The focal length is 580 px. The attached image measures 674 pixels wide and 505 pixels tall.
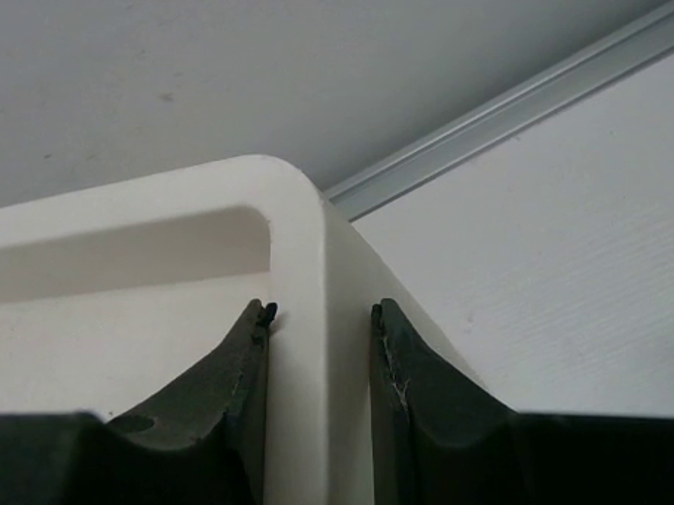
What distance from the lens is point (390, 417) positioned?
0.09m

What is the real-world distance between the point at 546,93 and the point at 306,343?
406mm

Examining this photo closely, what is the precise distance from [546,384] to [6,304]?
0.29m

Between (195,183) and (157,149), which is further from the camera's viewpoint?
(157,149)

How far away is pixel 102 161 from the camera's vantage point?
433 mm

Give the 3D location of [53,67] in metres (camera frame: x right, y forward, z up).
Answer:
(-0.182, 0.362, 0.119)

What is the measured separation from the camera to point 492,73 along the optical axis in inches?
18.57

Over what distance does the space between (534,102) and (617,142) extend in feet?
0.26

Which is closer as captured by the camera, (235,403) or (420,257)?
(235,403)

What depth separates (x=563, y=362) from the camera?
36.0 centimetres

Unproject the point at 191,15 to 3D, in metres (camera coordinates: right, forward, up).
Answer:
(-0.094, 0.364, 0.152)

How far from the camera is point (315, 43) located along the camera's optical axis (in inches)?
16.01

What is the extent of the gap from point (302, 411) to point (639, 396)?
0.939ft

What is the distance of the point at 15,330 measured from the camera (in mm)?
207

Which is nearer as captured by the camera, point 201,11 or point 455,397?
point 455,397

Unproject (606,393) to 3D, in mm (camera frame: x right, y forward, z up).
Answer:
(157, 343, -82)

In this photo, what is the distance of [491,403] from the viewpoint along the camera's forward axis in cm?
8.5

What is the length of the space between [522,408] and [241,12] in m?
0.31

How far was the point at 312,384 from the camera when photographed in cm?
11.9

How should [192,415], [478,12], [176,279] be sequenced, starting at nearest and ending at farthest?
[192,415] < [176,279] < [478,12]

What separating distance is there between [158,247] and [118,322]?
4.0cm

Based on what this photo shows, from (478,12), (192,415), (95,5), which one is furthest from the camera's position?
(478,12)

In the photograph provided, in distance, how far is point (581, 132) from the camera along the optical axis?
0.42 metres
